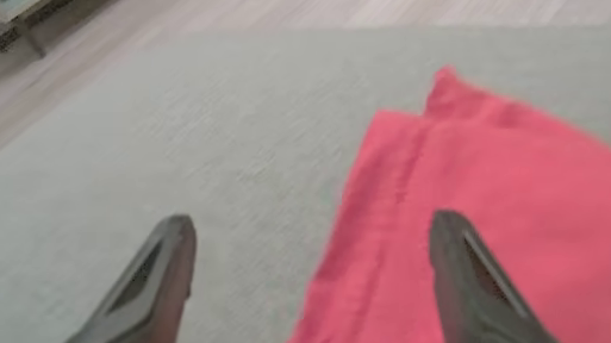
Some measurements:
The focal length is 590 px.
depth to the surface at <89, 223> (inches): 12.1
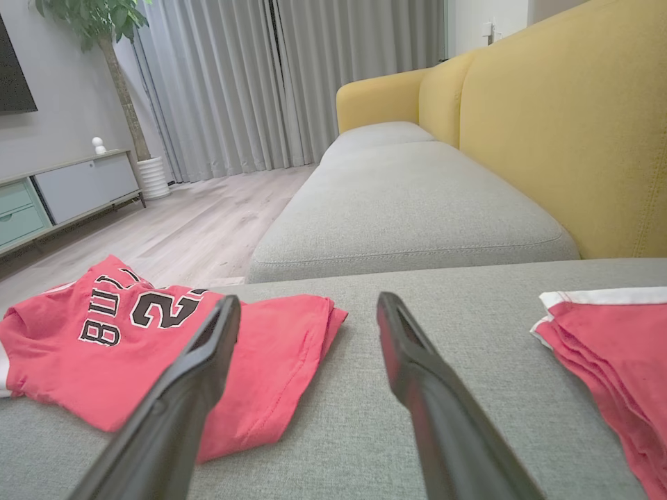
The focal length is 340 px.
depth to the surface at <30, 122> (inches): 88.6
